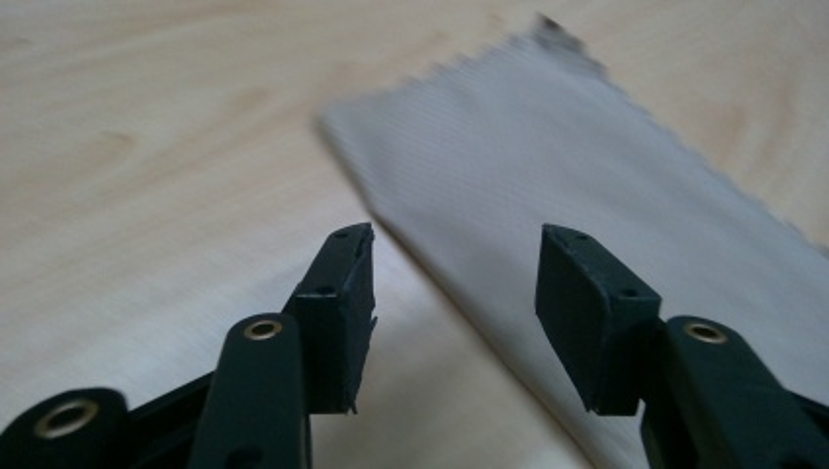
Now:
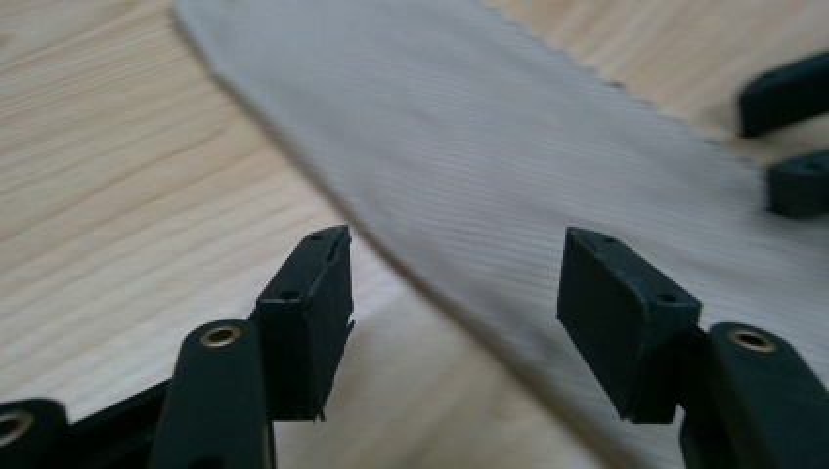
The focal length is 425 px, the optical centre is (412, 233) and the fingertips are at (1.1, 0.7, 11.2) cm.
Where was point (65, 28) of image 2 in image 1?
[195, 127]
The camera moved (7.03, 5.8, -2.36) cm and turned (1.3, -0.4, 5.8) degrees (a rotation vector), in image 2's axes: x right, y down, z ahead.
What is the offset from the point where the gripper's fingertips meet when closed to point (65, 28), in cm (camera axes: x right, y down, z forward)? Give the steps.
In image 1: (195, 127)
Lens distortion: small
With the camera's turn undone = (195, 127) rotated by (-1.3, 0.4, -5.8) degrees = (191, 160)
Parallax in y = 160 − 28 = 132 px
Pixels from centre = 160 − 233 = -73 px
Depth = (focal length × move down − pixels from centre × move ahead) / parallax = (425 × 5.8 − (-73) × (-2.36)) / 132 = (2465 − 172.28) / 132 = 2292.72 / 132 = 17.4 cm
Right of the camera ≈ -14.4 cm
Down from the camera ≈ -8.5 cm
From the fingertips = (right, down, depth) − fingertips = (-14.4, -8.5, 17.4) − (1.1, 0.7, 11.2) = (-15.5, -9.2, 6.2) cm
Would closing now pinch that exact spot? no
